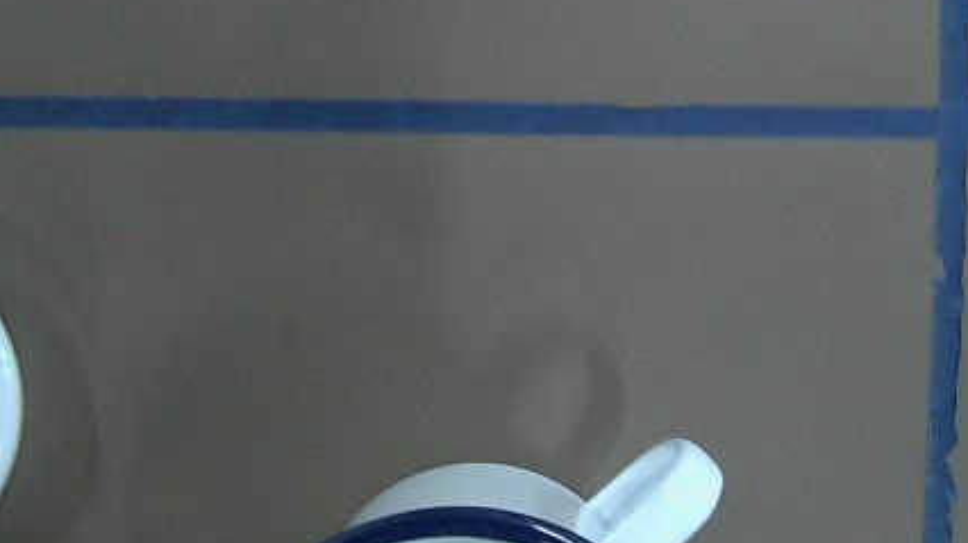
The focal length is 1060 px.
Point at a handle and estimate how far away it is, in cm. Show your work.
Position in the image: (657, 503)
Endpoints: (622, 474), (687, 538)
Size in pixels = sqrt((687 - 622)**2 + (538 - 474)**2) = 91 px
True size ~ 2.3 cm
Depth = focal length * true size / size in pixels = 1060 * 2.3 / 91 = 26.8 cm
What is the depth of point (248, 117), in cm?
31.2
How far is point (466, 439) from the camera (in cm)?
31.8
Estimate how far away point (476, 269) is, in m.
0.315
